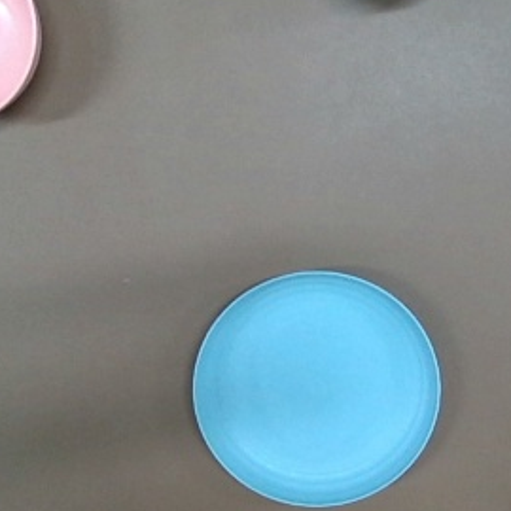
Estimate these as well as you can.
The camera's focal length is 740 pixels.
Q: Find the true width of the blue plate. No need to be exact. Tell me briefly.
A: Best guess: 0.21 m.
